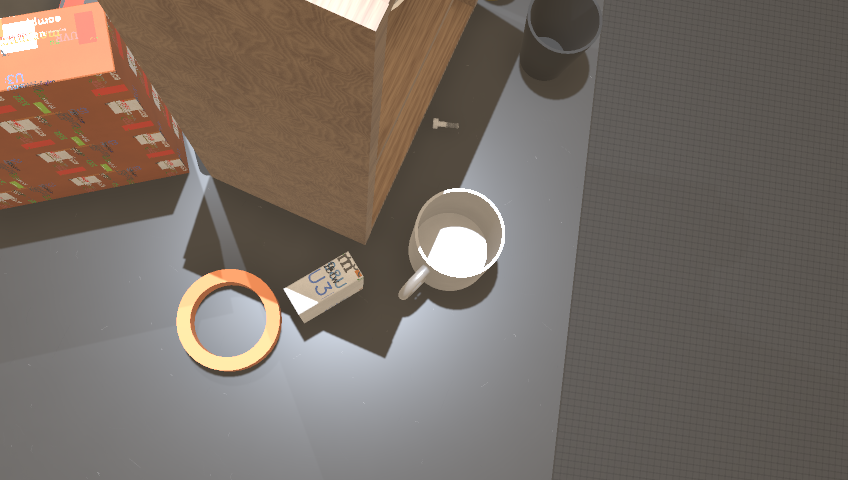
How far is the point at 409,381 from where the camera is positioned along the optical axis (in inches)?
34.26

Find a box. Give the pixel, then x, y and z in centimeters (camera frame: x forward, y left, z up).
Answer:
[325, 287], at (79.3, 9.3, -4.5)

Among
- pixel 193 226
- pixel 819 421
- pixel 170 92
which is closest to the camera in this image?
pixel 170 92

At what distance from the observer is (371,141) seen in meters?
0.544

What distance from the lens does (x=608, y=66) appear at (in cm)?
185.0

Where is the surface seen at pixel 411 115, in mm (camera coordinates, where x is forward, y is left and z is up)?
(909, 14, 135)

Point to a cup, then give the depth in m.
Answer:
(558, 33), 0.937 m

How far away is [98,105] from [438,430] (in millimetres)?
453

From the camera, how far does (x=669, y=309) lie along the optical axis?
1756 mm

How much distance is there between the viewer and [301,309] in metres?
0.787

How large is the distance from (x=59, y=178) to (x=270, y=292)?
233 millimetres

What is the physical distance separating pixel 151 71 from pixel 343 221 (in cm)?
27.0

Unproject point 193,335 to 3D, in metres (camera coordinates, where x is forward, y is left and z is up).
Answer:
(0.841, 0.232, -0.096)

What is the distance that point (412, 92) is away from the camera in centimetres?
91.4

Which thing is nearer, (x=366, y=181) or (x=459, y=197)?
(x=366, y=181)

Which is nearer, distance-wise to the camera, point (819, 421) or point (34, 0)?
point (34, 0)

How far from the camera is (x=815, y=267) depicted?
70.83 inches

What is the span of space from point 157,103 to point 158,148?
1.78 inches

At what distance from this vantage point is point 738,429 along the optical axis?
172.0cm
